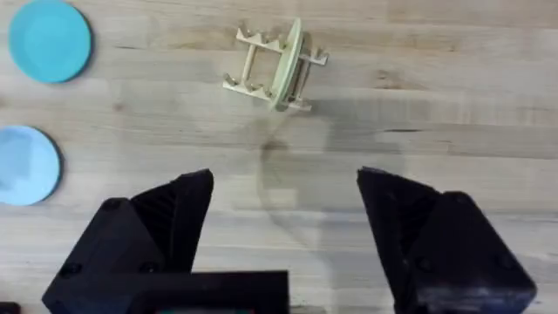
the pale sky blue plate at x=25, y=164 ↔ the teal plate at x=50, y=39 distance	18.1 cm.
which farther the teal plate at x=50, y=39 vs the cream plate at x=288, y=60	The teal plate.
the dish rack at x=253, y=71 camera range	44.9 cm.
